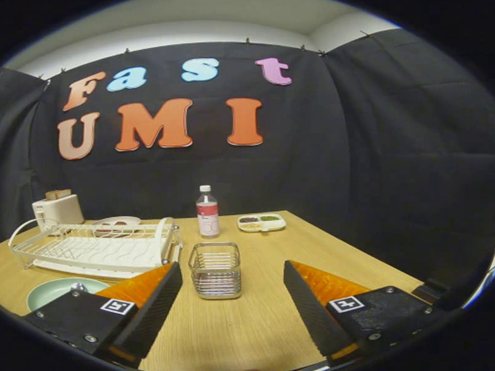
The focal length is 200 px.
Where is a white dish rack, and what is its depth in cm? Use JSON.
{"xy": [97, 248], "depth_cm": 48.4}
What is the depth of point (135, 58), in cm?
74.6
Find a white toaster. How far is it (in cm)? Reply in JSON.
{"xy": [57, 210], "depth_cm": 55.2}
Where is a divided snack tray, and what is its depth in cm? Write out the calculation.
Location: (261, 222)
Edge pixels: (237, 223), (285, 222)
Size in the image = √((285 − 237)² + (223 − 222)²) = 48 px
Actual size ≈ 16.4 cm
Depth = focal length × actual size / size in the image = 200 × 16.4 / 48 = 68.3 cm
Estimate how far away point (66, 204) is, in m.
0.618
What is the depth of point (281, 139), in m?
0.860
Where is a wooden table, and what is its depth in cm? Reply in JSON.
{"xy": [252, 330], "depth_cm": 22.7}
